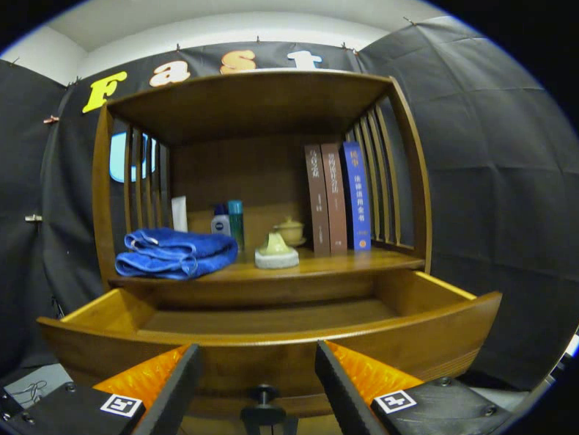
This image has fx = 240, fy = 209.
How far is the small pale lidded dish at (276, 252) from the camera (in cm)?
41.1
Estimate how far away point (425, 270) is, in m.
0.310
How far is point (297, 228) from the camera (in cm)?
57.4
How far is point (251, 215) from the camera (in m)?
0.670
